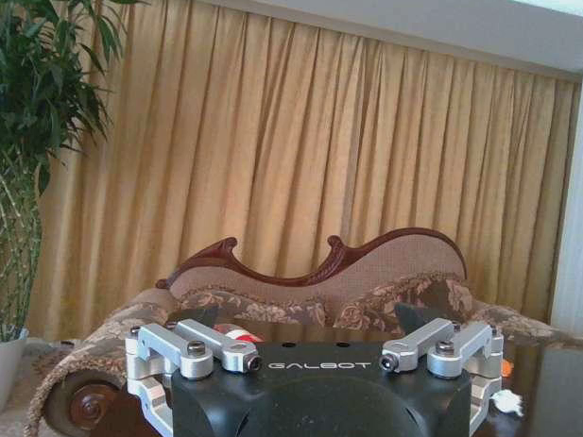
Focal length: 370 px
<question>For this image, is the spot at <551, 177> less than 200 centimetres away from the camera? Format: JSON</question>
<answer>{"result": false}</answer>
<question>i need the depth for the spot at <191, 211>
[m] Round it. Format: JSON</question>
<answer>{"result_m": 2.44}</answer>
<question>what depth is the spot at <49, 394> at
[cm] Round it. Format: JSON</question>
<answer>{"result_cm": 94}</answer>
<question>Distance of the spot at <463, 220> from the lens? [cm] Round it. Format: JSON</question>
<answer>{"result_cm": 275}</answer>
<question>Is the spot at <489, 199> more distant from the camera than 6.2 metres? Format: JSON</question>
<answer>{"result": false}</answer>
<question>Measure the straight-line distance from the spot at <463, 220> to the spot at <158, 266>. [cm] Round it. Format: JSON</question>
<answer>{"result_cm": 218}</answer>
